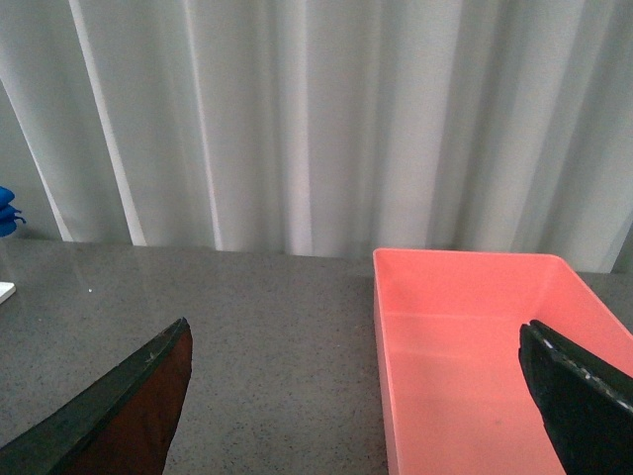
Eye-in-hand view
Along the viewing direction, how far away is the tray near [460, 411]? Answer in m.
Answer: Approximately 0.412 meters.
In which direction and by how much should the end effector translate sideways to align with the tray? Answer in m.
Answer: Estimate: 0.143 meters right.
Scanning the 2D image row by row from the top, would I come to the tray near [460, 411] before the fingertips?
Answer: No.
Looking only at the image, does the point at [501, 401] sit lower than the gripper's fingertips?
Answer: Yes.
